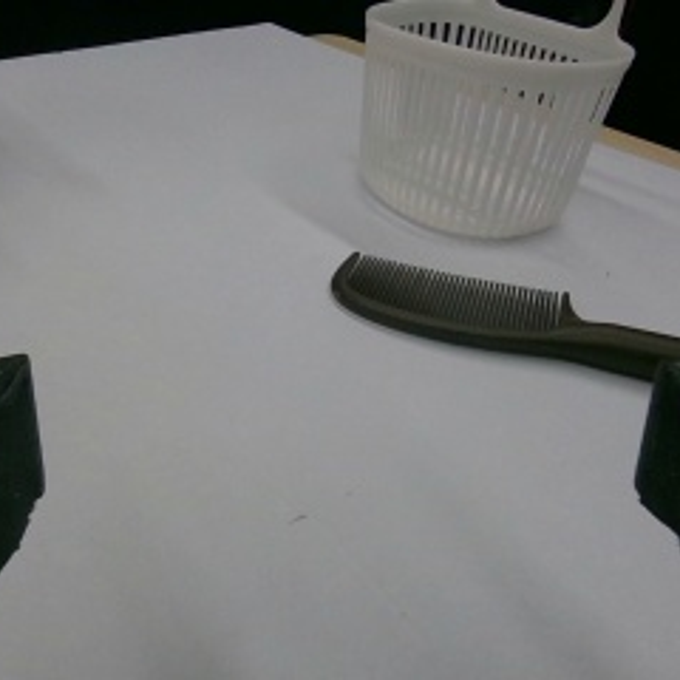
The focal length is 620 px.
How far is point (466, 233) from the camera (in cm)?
32.9
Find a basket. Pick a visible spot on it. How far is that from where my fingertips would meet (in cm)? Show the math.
Where the fingertips would meet: pixel (333, 375), depth: about 11.2 cm
Basket: pixel (491, 80), depth: about 27.5 cm
Forward = object depth - fingertip depth = 27.5 - 11.2 = 16.3 cm
Right of the fingertips: about 8.4 cm
Down from the fingertips: about -12.2 cm
Total distance = sqrt(forward^2 + right^2 + down^2) = sqrt(16.3^2 + 8.4^2 + (-12.2)^2) = 22.0 cm
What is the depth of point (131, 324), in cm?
26.8
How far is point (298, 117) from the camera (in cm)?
46.5
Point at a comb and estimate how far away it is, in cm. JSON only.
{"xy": [451, 307], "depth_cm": 27.7}
